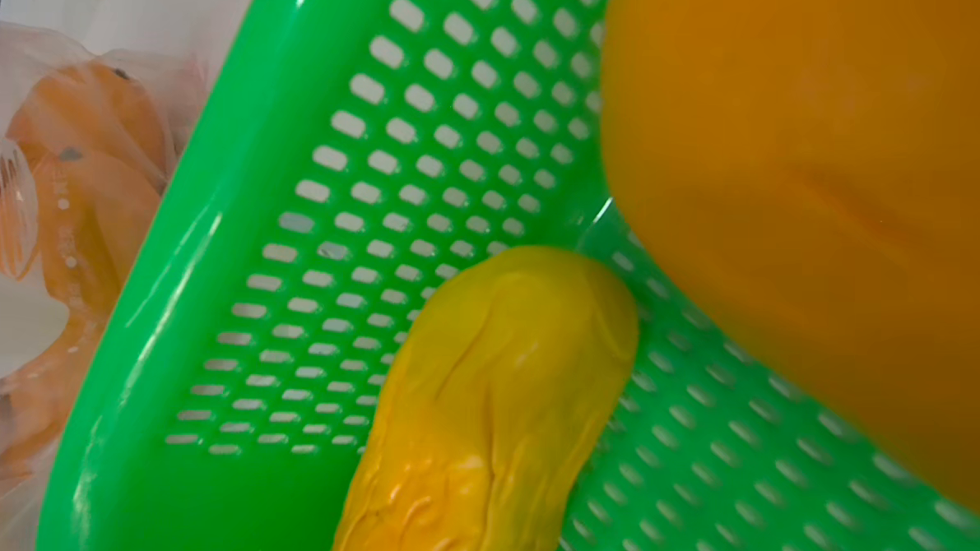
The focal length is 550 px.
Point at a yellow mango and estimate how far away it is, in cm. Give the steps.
Pixel: (513, 363)
Endpoints: (370, 434), (563, 516)
Apparent size = sqrt((563 - 370)**2 + (516 - 434)**2) = 210 px
Physical size ~ 5.0 cm
Distance from the camera = focal length * physical size / apparent size = 550 * 5.0 / 210 = 13.1 cm
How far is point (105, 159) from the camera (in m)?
0.209
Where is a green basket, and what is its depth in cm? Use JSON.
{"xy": [397, 137], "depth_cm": 11.8}
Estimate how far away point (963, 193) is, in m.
0.065
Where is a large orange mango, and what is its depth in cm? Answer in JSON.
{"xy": [913, 52], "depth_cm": 6.6}
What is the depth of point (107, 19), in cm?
33.3
